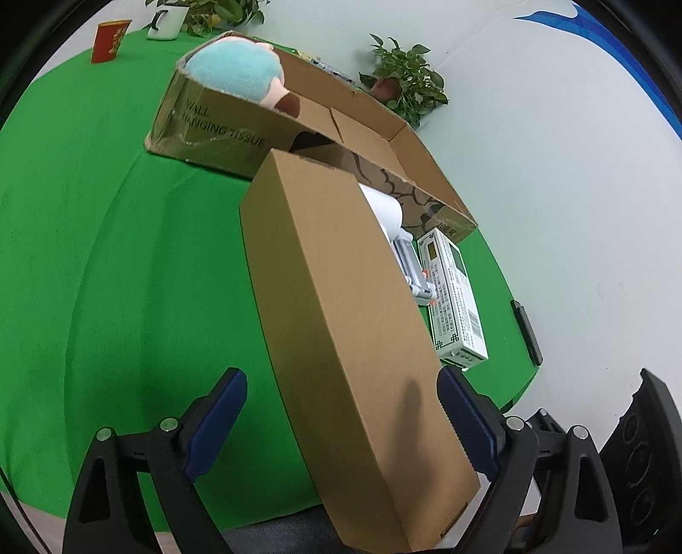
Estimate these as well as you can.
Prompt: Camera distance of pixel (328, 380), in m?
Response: Its depth is about 0.118 meters.

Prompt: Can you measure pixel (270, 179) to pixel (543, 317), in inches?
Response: Roughly 28.7 inches.

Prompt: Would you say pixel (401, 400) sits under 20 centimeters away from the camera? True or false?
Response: True

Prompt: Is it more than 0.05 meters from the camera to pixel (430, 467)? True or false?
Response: True

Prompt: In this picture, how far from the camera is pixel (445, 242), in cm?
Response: Roughly 32.5 centimeters from the viewpoint.

